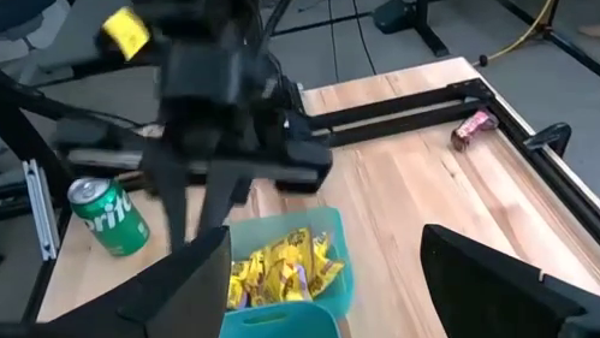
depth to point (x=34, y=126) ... 610 mm
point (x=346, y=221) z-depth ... 553 mm
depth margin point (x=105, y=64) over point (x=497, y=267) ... 874 mm
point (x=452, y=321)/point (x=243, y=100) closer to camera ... point (x=452, y=321)
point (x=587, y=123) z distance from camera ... 1800 mm
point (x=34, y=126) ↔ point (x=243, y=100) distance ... 542 mm
